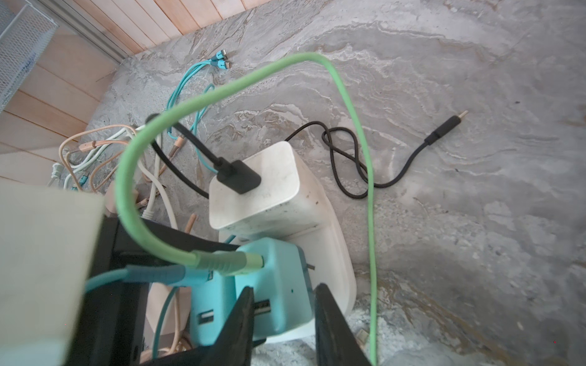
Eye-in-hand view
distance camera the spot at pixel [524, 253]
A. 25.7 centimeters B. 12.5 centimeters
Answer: B
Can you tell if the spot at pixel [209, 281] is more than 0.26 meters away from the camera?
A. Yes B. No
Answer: B
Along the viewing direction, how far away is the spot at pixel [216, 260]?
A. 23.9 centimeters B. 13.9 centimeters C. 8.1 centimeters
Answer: C
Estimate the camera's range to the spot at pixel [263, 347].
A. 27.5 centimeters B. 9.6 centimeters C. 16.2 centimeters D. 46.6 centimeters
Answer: C
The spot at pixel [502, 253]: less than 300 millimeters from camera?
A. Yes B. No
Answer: A
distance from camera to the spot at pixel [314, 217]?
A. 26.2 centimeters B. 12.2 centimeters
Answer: B
